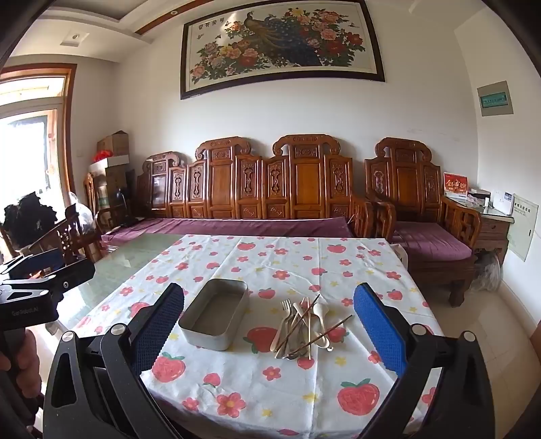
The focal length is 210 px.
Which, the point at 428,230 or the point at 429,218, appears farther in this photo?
the point at 429,218

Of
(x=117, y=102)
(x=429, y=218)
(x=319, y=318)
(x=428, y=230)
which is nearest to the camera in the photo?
(x=319, y=318)

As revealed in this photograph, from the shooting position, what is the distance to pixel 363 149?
1.483 metres

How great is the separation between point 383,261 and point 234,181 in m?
1.380

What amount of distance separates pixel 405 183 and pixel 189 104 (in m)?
2.092

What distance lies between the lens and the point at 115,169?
1846 mm

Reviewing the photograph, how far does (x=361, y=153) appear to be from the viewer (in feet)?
4.921

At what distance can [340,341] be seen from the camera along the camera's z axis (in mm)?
391

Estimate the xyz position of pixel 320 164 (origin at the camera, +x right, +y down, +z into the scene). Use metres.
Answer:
(0.395, -0.489, 1.548)

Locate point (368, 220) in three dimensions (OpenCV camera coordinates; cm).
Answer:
(49.5, -3.2, 96.5)

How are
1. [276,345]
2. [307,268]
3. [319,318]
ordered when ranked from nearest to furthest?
[276,345]
[319,318]
[307,268]

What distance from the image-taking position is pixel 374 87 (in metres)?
1.283

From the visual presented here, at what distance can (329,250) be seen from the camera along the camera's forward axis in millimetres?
826

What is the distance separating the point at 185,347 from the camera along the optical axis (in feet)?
1.285

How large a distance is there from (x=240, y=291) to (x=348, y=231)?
92.0 cm

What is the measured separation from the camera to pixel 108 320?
1.431 feet

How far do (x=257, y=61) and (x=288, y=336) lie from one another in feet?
6.456

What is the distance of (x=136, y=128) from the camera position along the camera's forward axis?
1897mm

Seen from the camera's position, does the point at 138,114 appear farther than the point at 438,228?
Yes

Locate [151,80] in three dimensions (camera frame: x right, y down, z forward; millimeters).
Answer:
(-1356, -1680, 1659)

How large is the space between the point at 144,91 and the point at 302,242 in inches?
96.38

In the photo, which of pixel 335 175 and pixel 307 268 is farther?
pixel 335 175

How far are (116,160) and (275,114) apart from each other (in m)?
1.833
